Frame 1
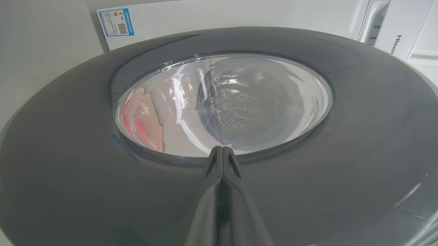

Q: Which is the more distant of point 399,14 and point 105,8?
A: point 105,8
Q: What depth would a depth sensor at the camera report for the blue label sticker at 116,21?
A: 49.3 cm
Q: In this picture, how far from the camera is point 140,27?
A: 48.8 cm
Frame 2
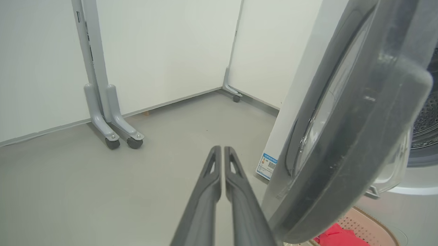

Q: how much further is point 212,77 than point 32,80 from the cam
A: 67.0 cm
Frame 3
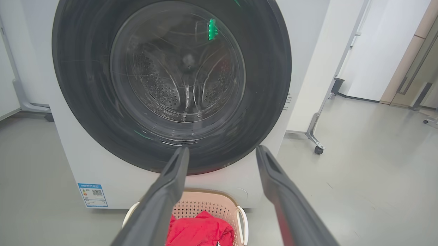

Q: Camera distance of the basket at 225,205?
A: 50.2 cm
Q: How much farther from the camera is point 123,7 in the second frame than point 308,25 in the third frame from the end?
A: 27.9 cm
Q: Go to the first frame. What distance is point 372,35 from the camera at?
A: 34.8 cm
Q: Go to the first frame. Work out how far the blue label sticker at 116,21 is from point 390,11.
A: 64.7 cm
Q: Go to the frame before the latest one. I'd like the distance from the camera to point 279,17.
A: 98.3 cm
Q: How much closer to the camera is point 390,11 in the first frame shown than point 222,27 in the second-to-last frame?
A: 76.9 cm
